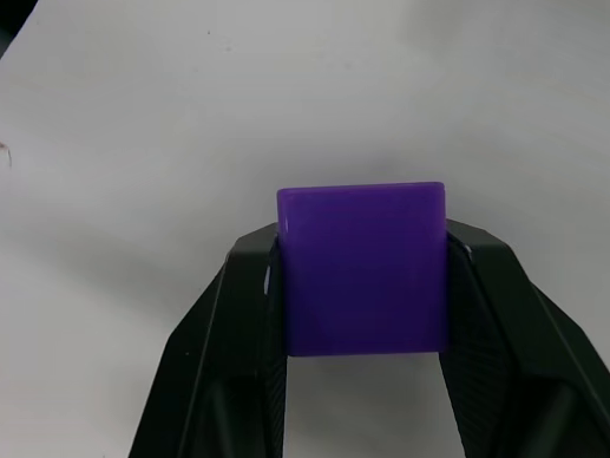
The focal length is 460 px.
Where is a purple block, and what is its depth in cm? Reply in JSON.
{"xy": [362, 248], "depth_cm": 7.8}
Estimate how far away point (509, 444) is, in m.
0.062
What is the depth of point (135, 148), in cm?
10.6
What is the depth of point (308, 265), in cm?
7.9
